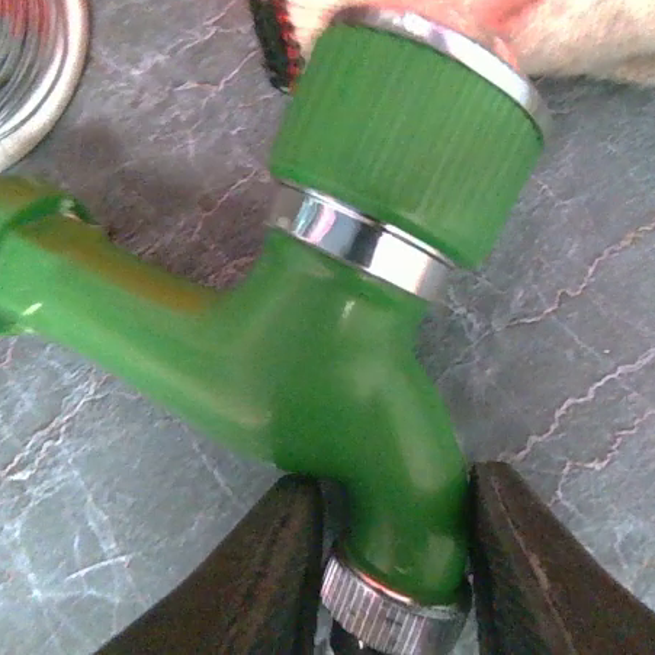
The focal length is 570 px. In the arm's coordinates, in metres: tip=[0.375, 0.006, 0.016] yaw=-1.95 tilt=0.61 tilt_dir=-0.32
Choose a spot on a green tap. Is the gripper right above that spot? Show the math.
Green tap: pixel (407, 147)
Where the gripper would land: (381, 498)
Gap right in the picture ≈ 0.006 m
Gap up in the picture ≈ 0.050 m
Picture right, in the arm's axes = (cos(yaw), sin(yaw)) = (cos(-1.95), sin(-1.95)) = (-0.370, -0.929)
Picture up, in the arm's axes = (-sin(yaw), cos(yaw)) = (0.929, -0.370)
Move = gap right · picture right + gap up · picture up = 0.006 · (-0.370, -0.929) + 0.050 · (0.929, -0.370) = (0.044, -0.024) m
New position = tip + move = (0.375, 0.006) + (0.044, -0.024) = (0.419, -0.018) m
Length of the move = √(0.044² + (-0.024)²) = 0.050 m
Lined up (within 0.02 m)? 0.050 ≥ 0.02, so no
